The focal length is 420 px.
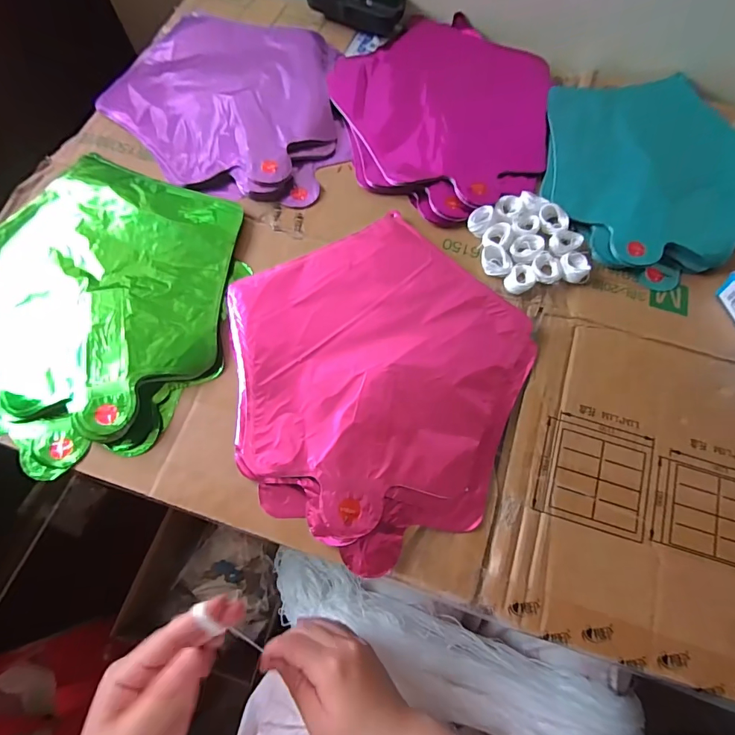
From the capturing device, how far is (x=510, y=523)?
298 millimetres

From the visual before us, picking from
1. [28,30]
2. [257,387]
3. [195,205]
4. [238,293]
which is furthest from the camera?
[28,30]

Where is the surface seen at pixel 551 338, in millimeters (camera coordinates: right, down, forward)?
(154, -23, 351)

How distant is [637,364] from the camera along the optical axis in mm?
345

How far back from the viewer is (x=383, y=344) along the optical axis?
33.6 centimetres

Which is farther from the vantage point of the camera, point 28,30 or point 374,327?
point 28,30

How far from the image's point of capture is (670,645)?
0.890 ft

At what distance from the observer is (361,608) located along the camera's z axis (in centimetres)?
38.1

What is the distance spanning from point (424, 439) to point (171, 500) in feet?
0.62

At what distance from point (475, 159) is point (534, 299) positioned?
154 millimetres

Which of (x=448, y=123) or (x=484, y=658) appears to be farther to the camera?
(x=448, y=123)

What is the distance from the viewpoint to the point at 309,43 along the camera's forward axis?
49.1 cm

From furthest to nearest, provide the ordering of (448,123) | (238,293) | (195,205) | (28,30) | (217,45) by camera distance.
(28,30) → (217,45) → (448,123) → (195,205) → (238,293)

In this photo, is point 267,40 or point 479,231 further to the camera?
point 267,40

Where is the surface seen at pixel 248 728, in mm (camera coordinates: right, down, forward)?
(-123, 374, 410)

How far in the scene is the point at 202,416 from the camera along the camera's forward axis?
32.5cm

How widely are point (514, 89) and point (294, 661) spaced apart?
0.57 m

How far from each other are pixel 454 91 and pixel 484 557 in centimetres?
45.2

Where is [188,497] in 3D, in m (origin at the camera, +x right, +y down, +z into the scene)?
(-0.130, 0.095, 0.301)

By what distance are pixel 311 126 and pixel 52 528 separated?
1.13 m

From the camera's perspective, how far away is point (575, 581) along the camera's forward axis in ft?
0.93

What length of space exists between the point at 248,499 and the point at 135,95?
434 millimetres

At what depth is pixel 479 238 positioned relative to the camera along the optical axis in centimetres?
39.0
